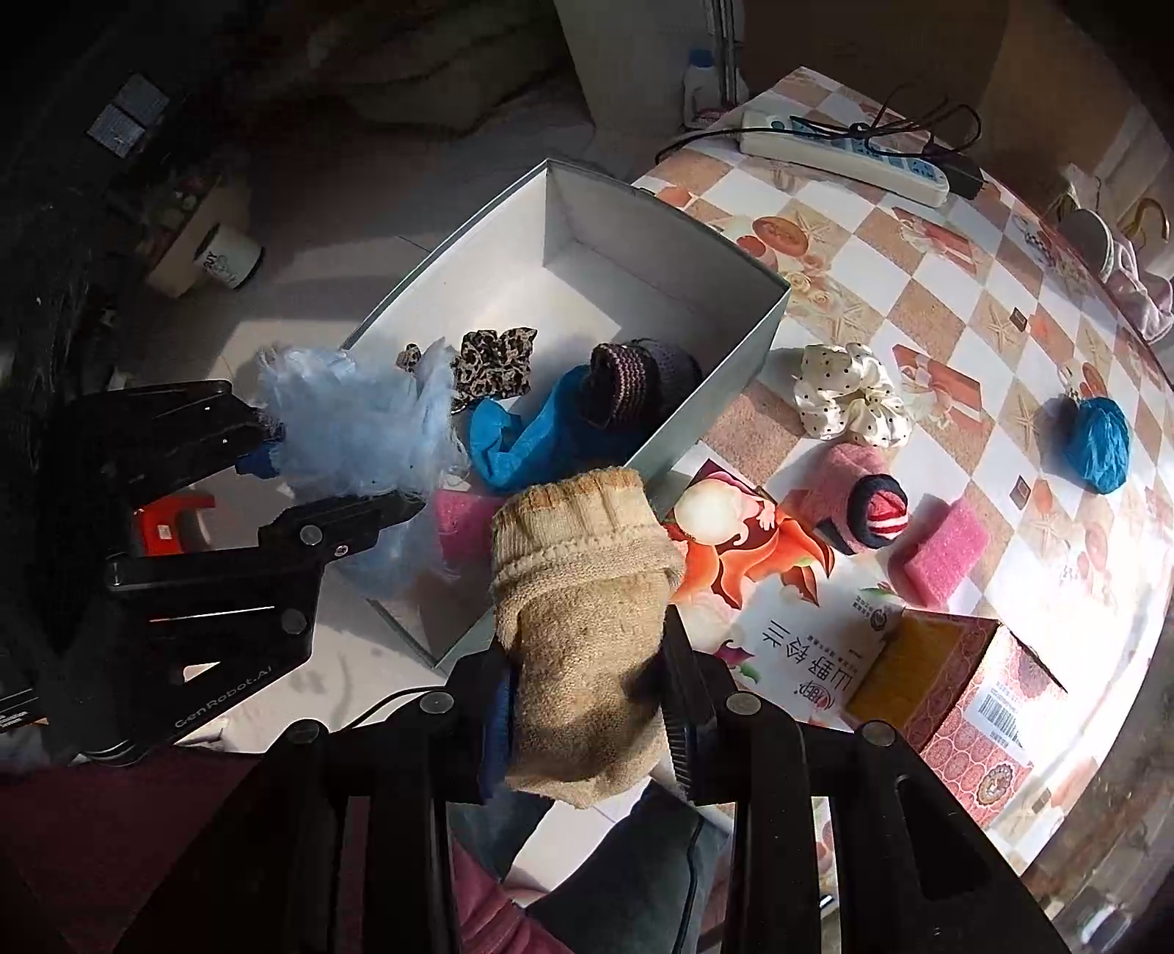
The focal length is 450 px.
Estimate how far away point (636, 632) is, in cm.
9.2
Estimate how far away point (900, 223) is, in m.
0.298
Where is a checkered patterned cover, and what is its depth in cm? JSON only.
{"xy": [931, 286], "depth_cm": 28.5}
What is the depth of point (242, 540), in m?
1.105
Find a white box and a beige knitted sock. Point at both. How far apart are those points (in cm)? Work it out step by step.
White box: at (577, 256), depth ≈ 35.0 cm
Beige knitted sock: at (588, 571), depth ≈ 9.0 cm
Offset in the image plane ≈ 22.5 cm
Depth offset = 35.0 − 9.0 = 26.0 cm
Distance = √(offset in the image plane² + depth offset²) = √(22.5² + 26.0²) = 34.4 cm
